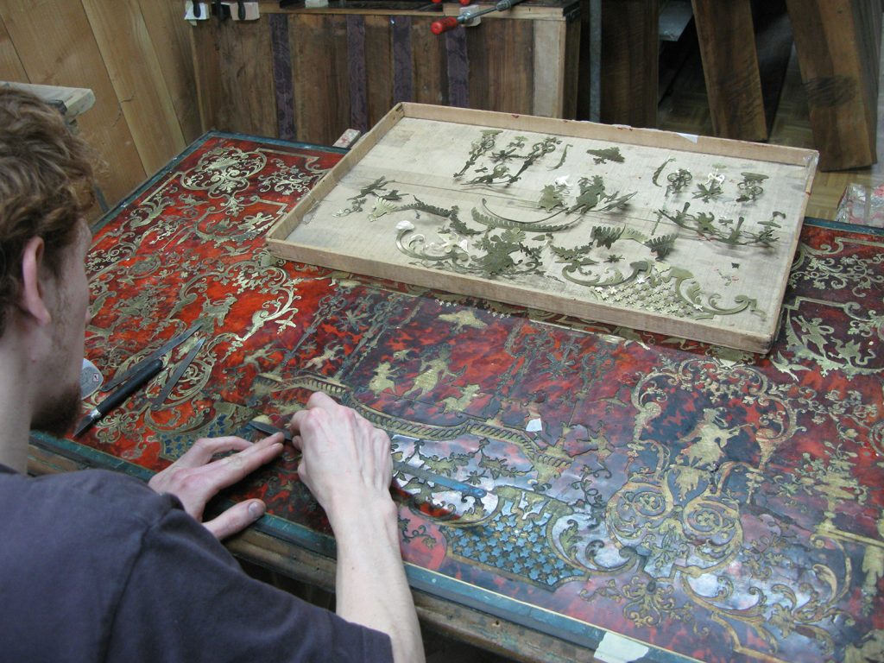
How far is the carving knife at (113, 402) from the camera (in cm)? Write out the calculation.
Edge pixels: (75, 431), (163, 361)
Actual size parallel to the image plane: about 23.7 cm
Size in pixels = sqrt((163 - 75)^2 + (431 - 361)^2) = 112 px
Focal length: about 740 px
Distance = focal length * actual size / size in pixels = 740 * 23.7 / 112 = 156.6 cm
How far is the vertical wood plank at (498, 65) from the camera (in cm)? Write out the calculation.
Edge pixels: (493, 17), (493, 110)
Actual size parallel to the image plane: about 35.7 cm
Size in pixels = 110 - 17 = 93 px
Distance = focal length * actual size / size in pixels = 740 * 35.7 / 93 = 284.1 cm
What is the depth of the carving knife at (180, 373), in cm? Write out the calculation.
Edge pixels: (202, 337), (154, 406)
Actual size parallel to the image plane: about 18.0 cm
Size in pixels = sqrt((202 - 154)^2 + (406 - 337)^2) = 84 px
Distance = focal length * actual size / size in pixels = 740 * 18.0 / 84 = 158.6 cm
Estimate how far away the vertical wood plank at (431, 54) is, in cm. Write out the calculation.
Edge pixels: (428, 16), (429, 104)
Actual size parallel to the image plane: about 34.9 cm
Size in pixels = sqrt((429 - 428)^2 + (104 - 16)^2) = 88 px
Distance = focal length * actual size / size in pixels = 740 * 34.9 / 88 = 293.5 cm
